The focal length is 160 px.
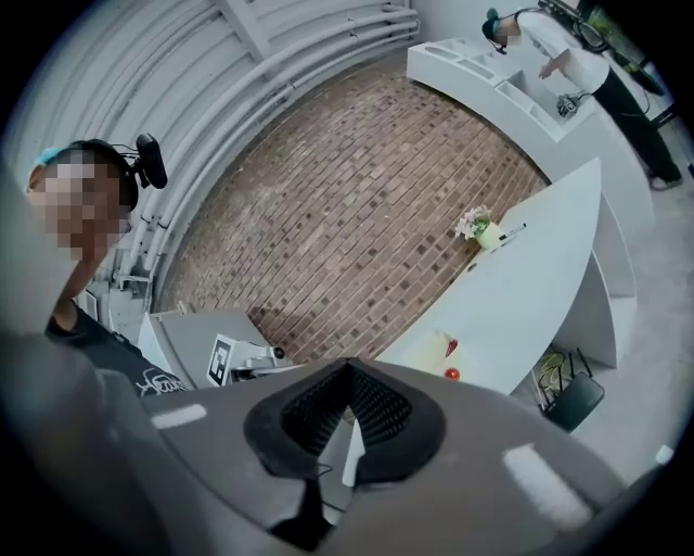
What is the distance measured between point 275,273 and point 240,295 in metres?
0.33

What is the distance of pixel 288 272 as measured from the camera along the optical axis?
0.91m

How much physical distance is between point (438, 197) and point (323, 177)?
67.3 centimetres

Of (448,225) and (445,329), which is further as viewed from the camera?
(448,225)

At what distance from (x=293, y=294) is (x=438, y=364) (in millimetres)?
798

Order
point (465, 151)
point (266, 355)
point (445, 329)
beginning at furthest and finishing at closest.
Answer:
point (465, 151), point (445, 329), point (266, 355)

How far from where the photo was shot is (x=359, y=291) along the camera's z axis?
2.770 ft

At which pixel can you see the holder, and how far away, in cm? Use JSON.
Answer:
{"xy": [440, 349], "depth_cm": 31.0}

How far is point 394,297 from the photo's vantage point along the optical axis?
814 mm

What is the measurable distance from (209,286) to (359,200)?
122.9 centimetres

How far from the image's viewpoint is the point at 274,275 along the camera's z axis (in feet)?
3.05

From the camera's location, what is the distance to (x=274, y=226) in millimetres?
937

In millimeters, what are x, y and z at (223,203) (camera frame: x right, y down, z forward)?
(-958, -557, 1028)

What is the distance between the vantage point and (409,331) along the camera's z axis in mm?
747

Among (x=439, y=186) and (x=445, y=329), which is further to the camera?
(x=439, y=186)

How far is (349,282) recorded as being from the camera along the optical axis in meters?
0.85

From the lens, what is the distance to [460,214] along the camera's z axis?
765mm

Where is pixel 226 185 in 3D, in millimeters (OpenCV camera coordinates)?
(-977, -727, 1036)
